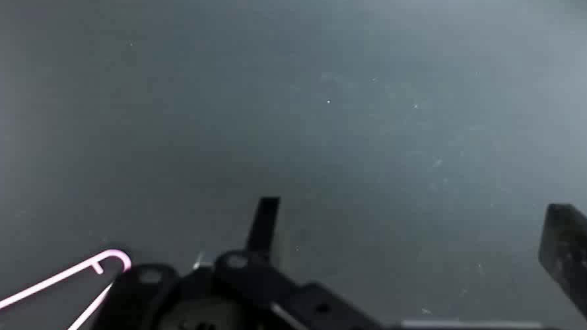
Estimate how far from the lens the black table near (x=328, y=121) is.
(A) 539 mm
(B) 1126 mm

(A)

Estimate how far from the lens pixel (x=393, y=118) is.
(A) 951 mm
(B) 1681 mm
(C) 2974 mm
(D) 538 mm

(D)

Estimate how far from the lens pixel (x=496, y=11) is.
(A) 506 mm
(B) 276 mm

(A)

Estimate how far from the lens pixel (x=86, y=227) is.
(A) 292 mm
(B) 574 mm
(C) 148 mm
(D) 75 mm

(B)

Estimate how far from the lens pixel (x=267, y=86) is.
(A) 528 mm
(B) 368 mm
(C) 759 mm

(A)

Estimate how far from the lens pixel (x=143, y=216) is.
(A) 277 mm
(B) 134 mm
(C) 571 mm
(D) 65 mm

(C)

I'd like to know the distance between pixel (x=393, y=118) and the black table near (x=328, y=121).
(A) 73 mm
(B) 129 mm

(A)

